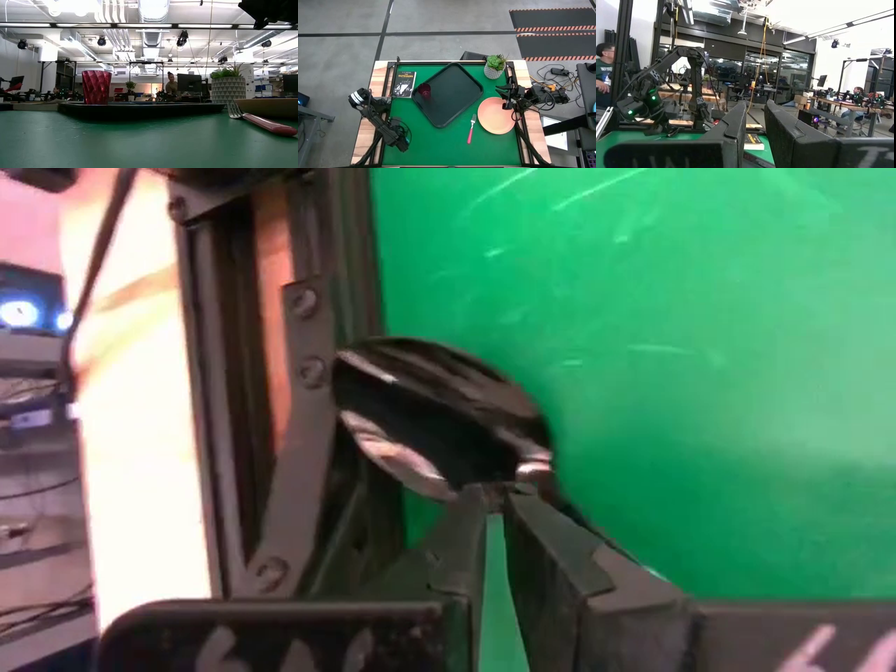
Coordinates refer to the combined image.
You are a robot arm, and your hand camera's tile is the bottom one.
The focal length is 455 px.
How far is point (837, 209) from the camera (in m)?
0.10
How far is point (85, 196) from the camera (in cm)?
22.8
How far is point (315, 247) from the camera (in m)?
0.14
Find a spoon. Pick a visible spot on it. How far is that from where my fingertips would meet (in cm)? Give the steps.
Where the fingertips would meet: pixel (493, 504), depth: about 11.0 cm
Spoon: pixel (436, 427), depth: about 12.4 cm
Ahead = object depth - fingertip depth = 12.4 - 11.0 = 1.4 cm
Right of the fingertips: about -1.4 cm
Down from the fingertips: about -1.8 cm
Distance = sqrt(ahead^2 + right^2 + down^2) = sqrt(1.4^2 + (-1.4)^2 + (-1.8)^2) = 2.7 cm
